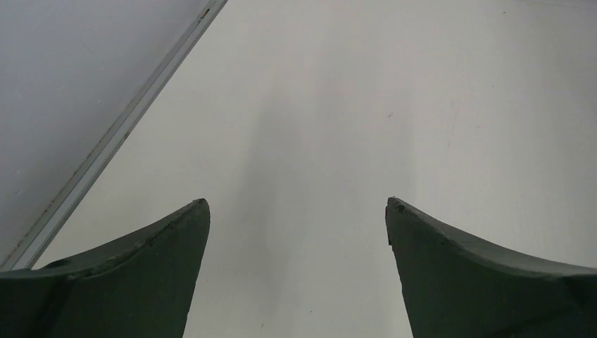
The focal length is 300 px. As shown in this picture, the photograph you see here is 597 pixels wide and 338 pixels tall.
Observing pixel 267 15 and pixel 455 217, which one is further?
pixel 267 15

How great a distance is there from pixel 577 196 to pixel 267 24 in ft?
1.22

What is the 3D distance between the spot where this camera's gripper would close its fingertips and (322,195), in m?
0.11

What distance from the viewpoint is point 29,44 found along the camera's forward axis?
248 millimetres

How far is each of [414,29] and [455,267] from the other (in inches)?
14.40

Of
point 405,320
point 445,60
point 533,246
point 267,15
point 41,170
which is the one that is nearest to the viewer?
point 405,320

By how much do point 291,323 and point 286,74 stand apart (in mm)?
249

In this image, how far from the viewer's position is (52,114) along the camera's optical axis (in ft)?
0.91

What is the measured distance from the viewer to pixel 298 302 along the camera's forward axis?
0.21 meters

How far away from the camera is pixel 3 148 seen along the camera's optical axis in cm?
24.6

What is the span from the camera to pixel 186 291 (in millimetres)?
118

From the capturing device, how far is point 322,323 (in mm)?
203

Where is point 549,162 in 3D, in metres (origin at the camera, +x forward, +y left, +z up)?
(0.266, -0.221, 0.007)

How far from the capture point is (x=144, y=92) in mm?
353

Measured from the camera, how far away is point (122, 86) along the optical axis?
344 millimetres

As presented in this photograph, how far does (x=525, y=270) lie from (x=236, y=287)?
0.19 metres

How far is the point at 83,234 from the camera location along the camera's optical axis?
24.2 cm

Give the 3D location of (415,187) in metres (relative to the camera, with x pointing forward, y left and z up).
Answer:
(0.255, -0.098, -0.015)

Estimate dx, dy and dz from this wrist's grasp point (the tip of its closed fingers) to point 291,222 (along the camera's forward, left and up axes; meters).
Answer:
(0.093, 0.006, -0.024)

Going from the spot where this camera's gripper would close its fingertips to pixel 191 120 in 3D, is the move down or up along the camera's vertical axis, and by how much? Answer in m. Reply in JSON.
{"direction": "up", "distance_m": 0.068}

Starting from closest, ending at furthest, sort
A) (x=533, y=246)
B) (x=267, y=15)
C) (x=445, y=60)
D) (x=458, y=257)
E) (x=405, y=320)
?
(x=458, y=257) → (x=405, y=320) → (x=533, y=246) → (x=445, y=60) → (x=267, y=15)

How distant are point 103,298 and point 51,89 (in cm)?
29.1

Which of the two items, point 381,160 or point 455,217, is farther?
point 381,160

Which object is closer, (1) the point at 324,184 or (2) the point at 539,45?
(1) the point at 324,184

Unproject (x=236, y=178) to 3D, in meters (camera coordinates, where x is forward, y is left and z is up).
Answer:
(0.266, 0.056, -0.007)

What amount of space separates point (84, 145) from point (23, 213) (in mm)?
82

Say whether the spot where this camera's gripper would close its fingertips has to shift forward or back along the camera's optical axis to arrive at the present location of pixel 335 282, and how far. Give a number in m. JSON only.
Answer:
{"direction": "forward", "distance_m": 0.068}
